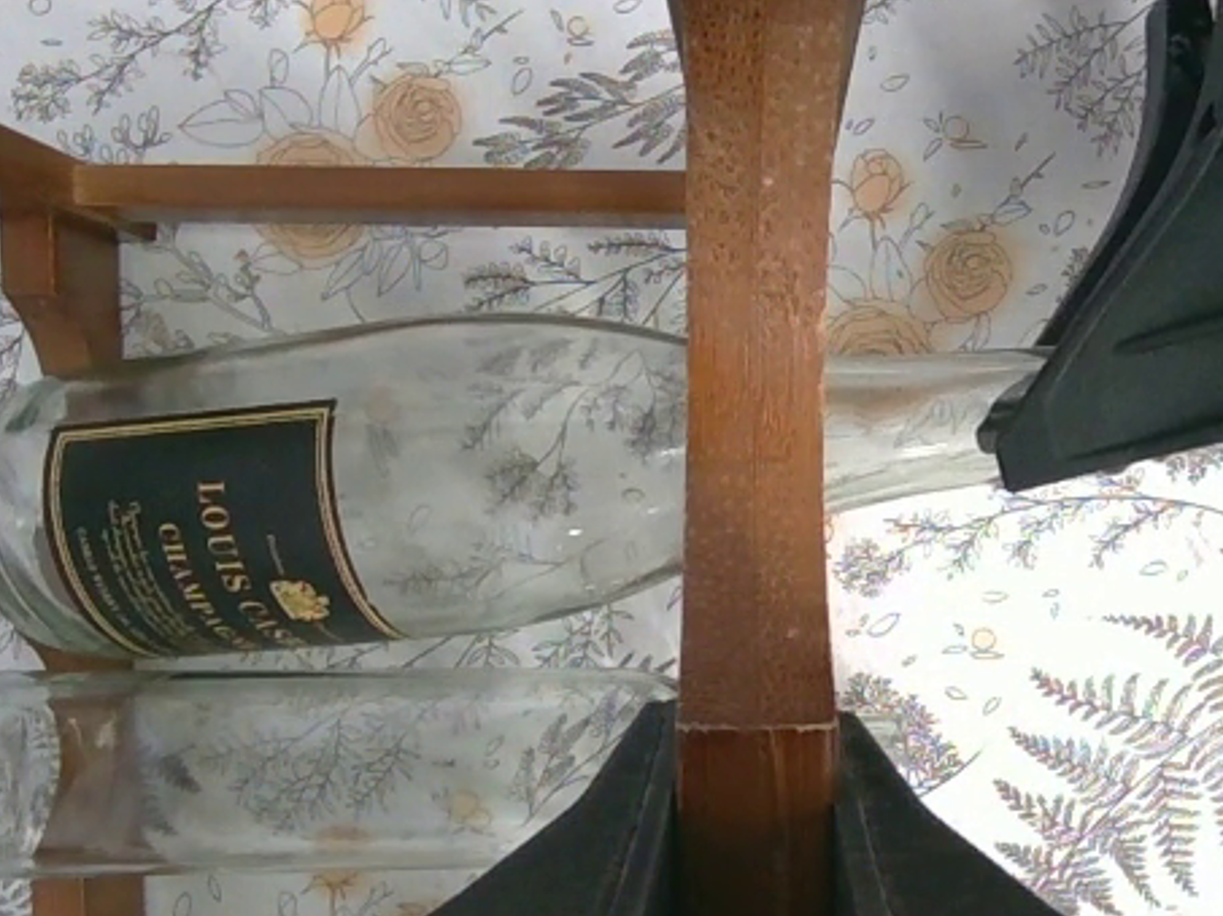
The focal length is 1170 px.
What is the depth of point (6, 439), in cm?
28.8
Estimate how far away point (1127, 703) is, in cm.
37.5
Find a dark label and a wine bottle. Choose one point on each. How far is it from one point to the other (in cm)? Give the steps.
Dark label: at (190, 512), depth: about 28.2 cm
Wine bottle: at (365, 485), depth: about 28.7 cm
Offset in the image plane: about 4.2 cm
Depth offset = 28.7 - 28.2 = 0.5 cm
Distance = sqrt(offset in the image plane^2 + depth offset^2) = sqrt(4.2^2 + 0.5^2) = 4.2 cm
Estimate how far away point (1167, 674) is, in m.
0.374
